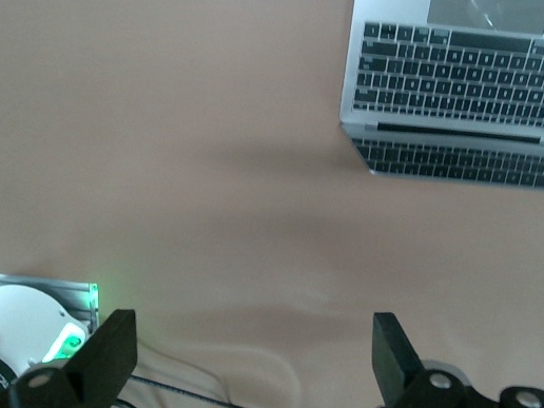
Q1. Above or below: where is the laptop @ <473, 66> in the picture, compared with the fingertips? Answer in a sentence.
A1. The laptop @ <473, 66> appears above the fingertips in the picture.

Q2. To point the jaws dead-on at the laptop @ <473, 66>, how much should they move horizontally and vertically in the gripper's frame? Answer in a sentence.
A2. In the gripper's own frame, pointing the fingers straight at the laptop @ <473, 66> calls for a shift of 23.4 cm right and 15.0 cm up.

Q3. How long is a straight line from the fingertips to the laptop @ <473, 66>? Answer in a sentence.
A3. From the end effector fingertips to the laptop @ <473, 66> it is 42.6 cm.

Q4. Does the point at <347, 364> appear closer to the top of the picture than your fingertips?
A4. No.

